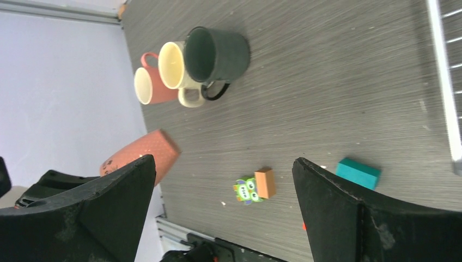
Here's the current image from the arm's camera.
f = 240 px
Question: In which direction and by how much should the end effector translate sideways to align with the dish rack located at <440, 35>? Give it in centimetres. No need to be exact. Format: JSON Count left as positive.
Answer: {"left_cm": -18}

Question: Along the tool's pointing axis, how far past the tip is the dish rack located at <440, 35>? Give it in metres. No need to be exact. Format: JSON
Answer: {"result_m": 0.11}

